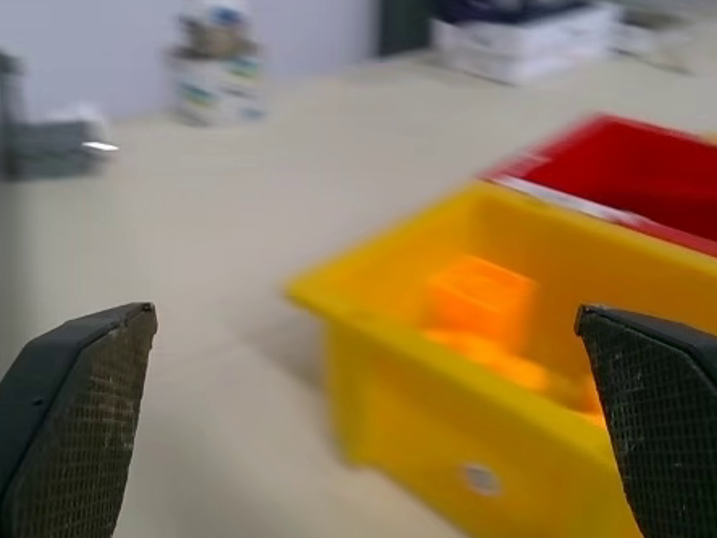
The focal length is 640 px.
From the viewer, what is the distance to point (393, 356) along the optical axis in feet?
0.65

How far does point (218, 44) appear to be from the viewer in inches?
21.13

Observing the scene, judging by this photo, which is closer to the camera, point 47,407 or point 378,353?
point 47,407

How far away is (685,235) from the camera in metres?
0.25

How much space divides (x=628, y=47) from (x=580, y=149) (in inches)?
18.08

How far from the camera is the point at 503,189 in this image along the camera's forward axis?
0.950 feet

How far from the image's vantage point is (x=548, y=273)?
27.6 centimetres

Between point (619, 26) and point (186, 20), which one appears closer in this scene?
point (186, 20)

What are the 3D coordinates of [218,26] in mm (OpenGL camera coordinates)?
(-118, 205, -531)

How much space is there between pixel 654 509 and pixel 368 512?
160mm

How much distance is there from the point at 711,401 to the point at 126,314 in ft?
0.25

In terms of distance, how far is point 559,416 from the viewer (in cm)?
16.7

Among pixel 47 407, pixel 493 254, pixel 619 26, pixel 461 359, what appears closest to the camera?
pixel 47 407

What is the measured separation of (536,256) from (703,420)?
0.682 feet

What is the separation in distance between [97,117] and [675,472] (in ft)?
1.72

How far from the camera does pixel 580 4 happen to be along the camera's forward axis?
0.69 m

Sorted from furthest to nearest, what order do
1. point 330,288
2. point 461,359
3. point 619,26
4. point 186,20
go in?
point 619,26 → point 186,20 → point 330,288 → point 461,359

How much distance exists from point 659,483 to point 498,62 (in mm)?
618

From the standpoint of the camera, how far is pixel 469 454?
20.0 centimetres

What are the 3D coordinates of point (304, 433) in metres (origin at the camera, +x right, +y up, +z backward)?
(-0.022, -0.067, -0.258)

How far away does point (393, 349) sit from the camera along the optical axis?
19.5cm

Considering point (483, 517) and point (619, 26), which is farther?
point (619, 26)

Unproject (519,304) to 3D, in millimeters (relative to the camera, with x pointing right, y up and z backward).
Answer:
(68, -15, -278)
